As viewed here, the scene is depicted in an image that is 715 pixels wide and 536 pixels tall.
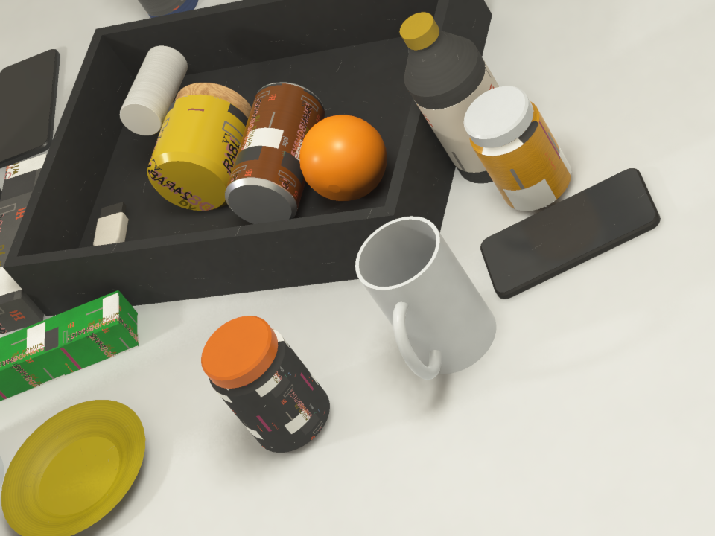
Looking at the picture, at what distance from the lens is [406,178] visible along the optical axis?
1.762 m

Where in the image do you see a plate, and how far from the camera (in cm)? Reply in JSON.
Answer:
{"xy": [73, 469], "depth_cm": 182.0}

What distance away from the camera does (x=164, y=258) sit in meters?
1.854

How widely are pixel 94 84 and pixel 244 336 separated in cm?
48.2

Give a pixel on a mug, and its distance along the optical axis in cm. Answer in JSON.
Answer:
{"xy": [427, 302], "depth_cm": 164.0}

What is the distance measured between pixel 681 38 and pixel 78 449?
63.1 cm

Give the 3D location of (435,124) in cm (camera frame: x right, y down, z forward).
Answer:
(6.5, -12.1, 177.9)

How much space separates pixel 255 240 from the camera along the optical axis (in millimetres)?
1804

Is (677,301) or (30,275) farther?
(30,275)

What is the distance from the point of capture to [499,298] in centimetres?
173.0

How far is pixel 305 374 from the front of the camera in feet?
5.577

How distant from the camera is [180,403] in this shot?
1818 mm

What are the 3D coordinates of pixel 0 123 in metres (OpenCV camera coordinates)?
(-0.369, -0.149, 2.183)

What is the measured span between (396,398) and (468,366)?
0.065 metres

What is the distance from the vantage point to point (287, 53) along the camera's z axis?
2.045 metres

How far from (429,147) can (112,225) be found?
346 mm

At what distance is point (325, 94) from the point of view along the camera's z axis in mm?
1987

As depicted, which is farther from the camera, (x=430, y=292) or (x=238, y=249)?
(x=238, y=249)

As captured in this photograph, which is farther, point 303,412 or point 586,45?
point 586,45
